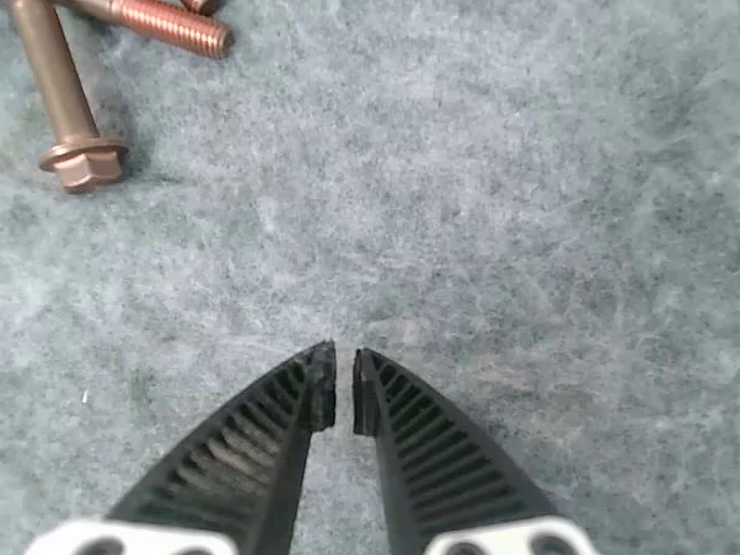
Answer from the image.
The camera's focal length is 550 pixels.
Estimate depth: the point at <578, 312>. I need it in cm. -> It's 14.0 centimetres away.
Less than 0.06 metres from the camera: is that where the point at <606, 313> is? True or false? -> false
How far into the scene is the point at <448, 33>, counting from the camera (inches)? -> Somewhere near 6.0 inches.
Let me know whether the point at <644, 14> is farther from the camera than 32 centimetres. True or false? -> false
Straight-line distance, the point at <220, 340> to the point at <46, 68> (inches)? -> approx 3.2 inches
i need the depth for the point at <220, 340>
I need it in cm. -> It's 14.5 centimetres away.
